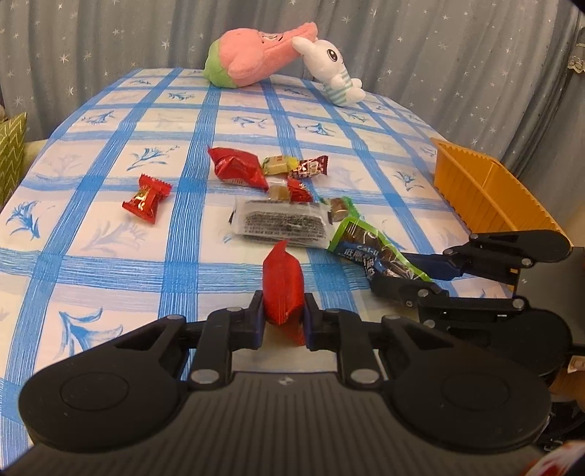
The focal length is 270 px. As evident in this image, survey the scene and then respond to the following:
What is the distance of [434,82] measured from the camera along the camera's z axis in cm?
73.9

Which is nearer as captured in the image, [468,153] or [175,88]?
[468,153]

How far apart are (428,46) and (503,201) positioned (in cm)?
62.8

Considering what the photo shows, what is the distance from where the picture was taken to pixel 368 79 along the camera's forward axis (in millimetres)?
758

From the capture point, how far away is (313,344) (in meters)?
0.097

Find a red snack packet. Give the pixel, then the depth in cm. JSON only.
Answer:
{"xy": [282, 284], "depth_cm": 12.9}

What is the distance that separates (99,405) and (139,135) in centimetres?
34.2

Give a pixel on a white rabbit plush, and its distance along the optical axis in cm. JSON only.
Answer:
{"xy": [336, 73], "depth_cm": 47.0}

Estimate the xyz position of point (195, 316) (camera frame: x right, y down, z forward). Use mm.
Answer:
(-57, 54, 163)

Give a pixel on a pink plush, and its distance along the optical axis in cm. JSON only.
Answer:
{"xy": [256, 55], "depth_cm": 42.2}

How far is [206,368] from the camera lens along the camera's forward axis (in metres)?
0.063

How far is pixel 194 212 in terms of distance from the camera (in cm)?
22.9

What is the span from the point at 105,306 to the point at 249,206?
0.443 ft

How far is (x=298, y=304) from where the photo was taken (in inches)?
4.85

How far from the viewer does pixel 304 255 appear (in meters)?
0.221

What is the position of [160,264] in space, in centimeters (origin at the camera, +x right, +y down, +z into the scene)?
(-9.1, 2.4, 18.4)

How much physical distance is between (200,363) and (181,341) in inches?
0.92

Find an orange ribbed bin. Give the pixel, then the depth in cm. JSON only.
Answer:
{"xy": [486, 194], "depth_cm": 25.5}

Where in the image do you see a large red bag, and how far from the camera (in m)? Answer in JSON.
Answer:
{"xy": [240, 167], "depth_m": 0.252}

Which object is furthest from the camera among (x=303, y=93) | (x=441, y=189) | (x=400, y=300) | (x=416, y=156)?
(x=303, y=93)

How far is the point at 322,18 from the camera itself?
57.0 centimetres

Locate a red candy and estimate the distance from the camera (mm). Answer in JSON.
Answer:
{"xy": [146, 198], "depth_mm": 206}

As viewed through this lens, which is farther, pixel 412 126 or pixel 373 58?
pixel 373 58
